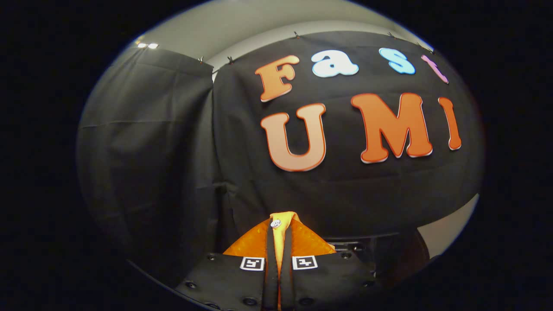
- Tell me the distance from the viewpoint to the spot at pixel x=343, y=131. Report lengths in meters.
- About 0.562m
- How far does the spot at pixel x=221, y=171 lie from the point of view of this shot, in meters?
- About 0.741m
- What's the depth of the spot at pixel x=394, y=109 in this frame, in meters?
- About 0.440m
